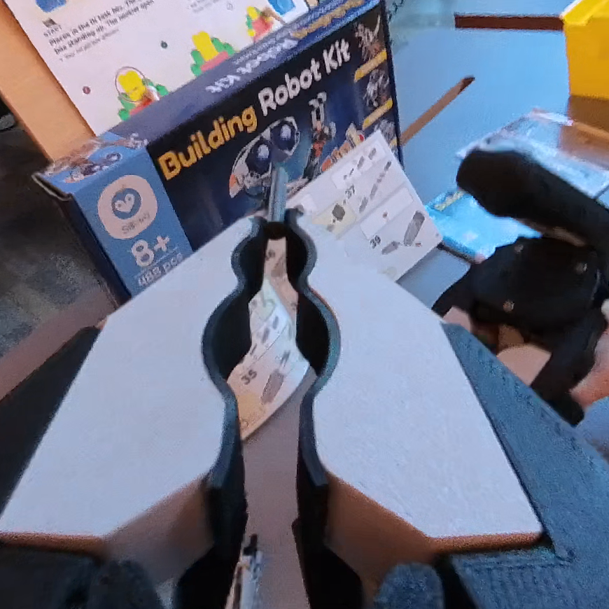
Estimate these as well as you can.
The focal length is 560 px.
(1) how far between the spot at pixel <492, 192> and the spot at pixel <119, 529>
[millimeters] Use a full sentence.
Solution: The distance from the spot at pixel <492, 192> to the spot at pixel <119, 529> is 256 millimeters.
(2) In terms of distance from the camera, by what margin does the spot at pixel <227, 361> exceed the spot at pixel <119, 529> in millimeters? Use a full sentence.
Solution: Along the optical axis, the spot at pixel <227, 361> is offset behind the spot at pixel <119, 529> by 34 millimeters.
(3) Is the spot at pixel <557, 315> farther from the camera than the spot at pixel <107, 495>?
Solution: Yes
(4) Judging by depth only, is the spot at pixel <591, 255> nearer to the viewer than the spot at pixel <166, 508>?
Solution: No
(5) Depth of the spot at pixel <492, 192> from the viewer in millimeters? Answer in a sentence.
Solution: The distance between the camera and the spot at pixel <492, 192> comes out to 280 millimeters.
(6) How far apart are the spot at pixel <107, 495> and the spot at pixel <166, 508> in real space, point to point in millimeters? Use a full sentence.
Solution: As the crow flies, the spot at pixel <107, 495> to the spot at pixel <166, 508> is 8 millimeters.
